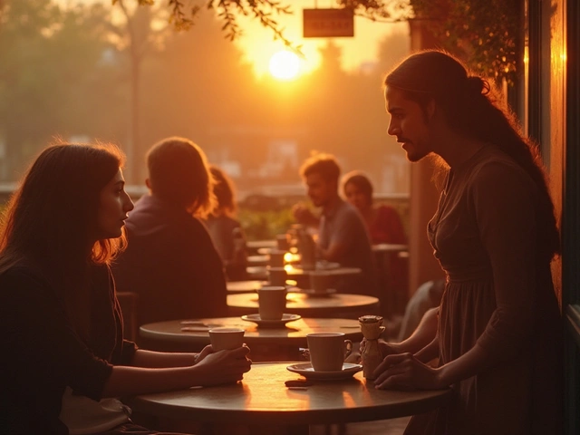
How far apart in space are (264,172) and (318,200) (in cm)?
6281

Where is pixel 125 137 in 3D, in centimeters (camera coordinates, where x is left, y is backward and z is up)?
(1147, -7294, 559)

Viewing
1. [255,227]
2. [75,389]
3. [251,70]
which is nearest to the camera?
[75,389]

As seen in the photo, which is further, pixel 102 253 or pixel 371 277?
pixel 371 277

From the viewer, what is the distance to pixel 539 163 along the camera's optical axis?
3.12 m

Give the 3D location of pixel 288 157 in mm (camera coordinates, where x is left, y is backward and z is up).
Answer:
(95, -73125, 4212)

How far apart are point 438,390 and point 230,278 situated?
6122mm

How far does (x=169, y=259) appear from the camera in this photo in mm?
5371

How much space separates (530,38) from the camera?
4137mm

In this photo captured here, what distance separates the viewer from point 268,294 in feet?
15.0

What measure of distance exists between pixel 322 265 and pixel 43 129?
6342cm

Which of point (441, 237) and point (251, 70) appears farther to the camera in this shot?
point (251, 70)

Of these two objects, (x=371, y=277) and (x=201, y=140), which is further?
(x=201, y=140)

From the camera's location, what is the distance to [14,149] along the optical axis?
69.4 meters

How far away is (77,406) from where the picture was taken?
3033 millimetres

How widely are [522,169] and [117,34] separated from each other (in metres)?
65.6

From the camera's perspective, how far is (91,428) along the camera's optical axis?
3.06m

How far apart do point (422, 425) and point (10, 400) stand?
124 cm

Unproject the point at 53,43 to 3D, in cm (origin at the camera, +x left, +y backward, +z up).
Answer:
(1542, -6806, 1129)

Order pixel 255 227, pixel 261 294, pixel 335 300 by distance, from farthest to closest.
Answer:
pixel 255 227 → pixel 335 300 → pixel 261 294

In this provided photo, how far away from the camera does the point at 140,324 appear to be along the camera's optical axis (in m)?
5.30

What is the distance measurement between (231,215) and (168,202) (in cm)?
366

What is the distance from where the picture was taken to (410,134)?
320 cm
